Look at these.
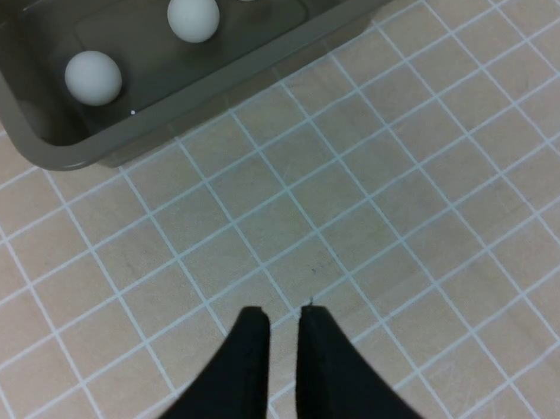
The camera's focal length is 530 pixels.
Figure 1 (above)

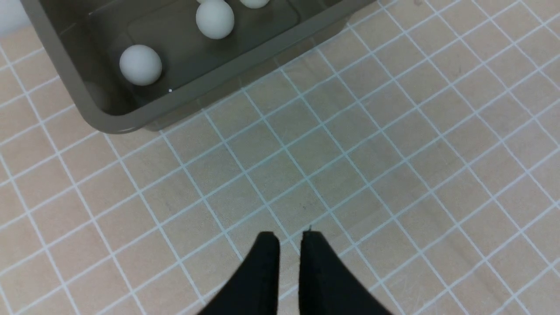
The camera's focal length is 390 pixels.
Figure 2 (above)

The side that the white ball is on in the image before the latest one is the left.
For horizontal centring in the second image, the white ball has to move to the right.
